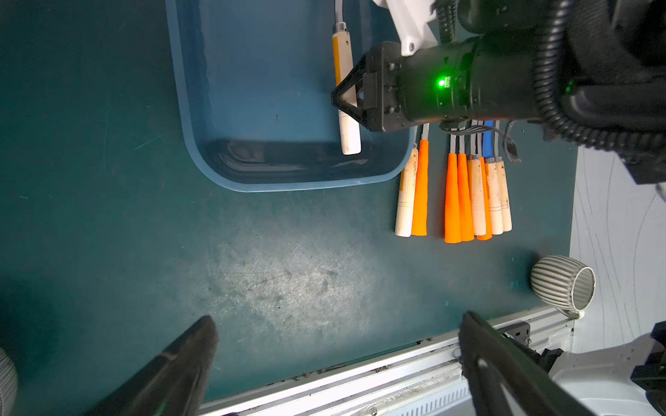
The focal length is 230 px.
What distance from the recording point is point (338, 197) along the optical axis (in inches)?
13.21

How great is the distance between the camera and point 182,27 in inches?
8.12

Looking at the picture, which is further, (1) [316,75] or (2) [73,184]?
(1) [316,75]

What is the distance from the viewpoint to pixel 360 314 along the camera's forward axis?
366 millimetres

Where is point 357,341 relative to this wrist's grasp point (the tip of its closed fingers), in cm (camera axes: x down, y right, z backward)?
(15.4, 4.2, -27.3)

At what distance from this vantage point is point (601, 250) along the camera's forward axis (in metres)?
0.591

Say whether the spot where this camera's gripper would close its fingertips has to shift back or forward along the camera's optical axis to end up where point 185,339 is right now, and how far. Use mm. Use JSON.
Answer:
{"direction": "back", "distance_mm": 17}

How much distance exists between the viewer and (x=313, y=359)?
0.341 m

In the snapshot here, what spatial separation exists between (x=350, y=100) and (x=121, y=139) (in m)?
0.239

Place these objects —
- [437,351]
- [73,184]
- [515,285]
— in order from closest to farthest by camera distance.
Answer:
[73,184]
[437,351]
[515,285]

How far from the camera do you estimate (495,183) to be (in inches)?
16.71

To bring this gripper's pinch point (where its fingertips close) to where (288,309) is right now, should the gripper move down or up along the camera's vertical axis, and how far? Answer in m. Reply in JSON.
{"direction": "down", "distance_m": 0.086}

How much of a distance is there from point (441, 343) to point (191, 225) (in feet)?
1.512

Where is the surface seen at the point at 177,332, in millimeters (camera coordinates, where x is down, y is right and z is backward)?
(141, -179, -271)

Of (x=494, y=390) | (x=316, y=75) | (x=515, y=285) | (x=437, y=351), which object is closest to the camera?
(x=494, y=390)

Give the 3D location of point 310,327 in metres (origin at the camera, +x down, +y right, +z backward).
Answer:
(0.167, -0.029, -0.335)

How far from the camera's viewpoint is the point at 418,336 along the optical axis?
416 millimetres

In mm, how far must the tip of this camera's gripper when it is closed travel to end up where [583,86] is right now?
150

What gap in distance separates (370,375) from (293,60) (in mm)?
453

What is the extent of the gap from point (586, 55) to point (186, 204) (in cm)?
32.2

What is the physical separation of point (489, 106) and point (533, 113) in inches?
0.92

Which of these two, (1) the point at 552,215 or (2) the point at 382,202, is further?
(1) the point at 552,215

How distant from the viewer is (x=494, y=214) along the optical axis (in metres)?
0.429

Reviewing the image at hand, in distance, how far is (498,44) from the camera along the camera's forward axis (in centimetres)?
13.4

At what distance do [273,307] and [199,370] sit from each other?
24.8 centimetres

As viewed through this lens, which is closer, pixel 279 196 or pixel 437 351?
pixel 279 196

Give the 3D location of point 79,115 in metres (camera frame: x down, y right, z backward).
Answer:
(-0.079, -0.243, -0.224)
